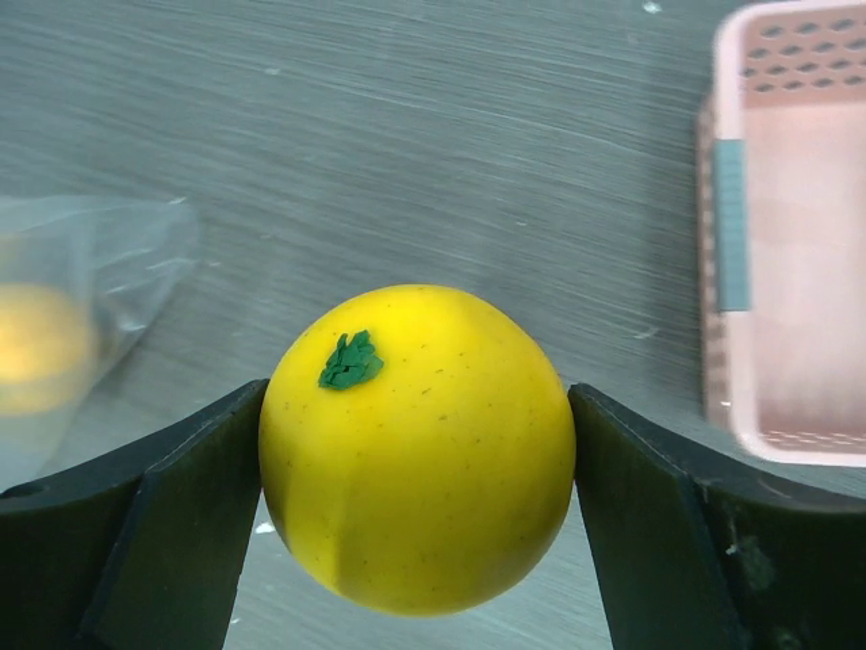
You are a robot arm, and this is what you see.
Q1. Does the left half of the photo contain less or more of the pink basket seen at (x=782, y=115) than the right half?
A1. Less

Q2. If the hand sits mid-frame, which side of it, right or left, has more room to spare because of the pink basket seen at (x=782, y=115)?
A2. Left

